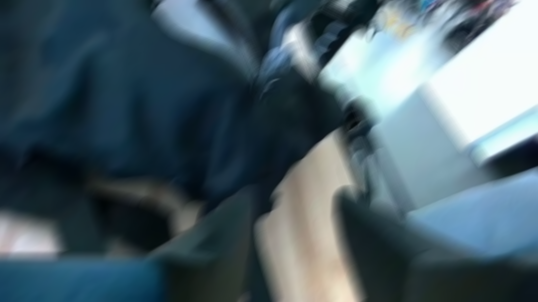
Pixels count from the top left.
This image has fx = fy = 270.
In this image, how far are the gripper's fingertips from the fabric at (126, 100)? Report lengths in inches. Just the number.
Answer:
5.5
